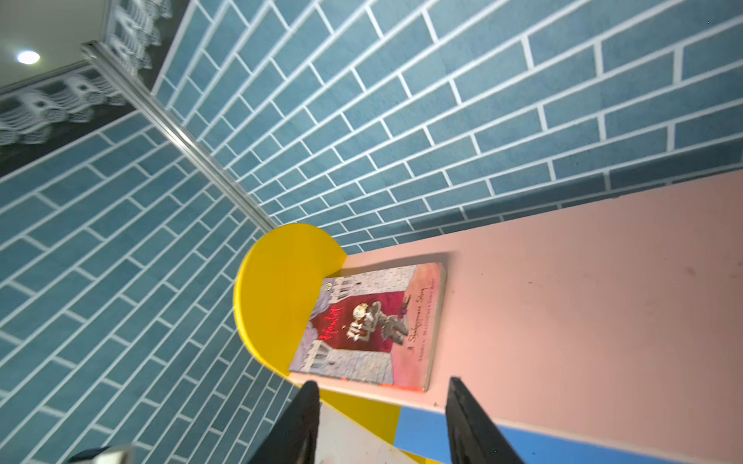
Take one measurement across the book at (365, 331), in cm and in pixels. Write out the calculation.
Actual span ≈ 12.6 cm
Edges: (358, 381), (375, 270)
Span in pixels = √((375 - 358)² + (381 - 270)²) = 112 px
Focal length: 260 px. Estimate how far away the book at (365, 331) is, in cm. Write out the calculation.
Depth = focal length × actual span / span in pixels = 260 × 12.6 / 112 = 29.2 cm
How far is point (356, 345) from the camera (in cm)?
29.7
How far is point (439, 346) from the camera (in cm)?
25.4
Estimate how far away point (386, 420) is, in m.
0.486
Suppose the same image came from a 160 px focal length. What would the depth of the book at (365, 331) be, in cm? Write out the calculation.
Depth = focal length × actual span / span in pixels = 160 × 12.6 / 112 = 18.0 cm
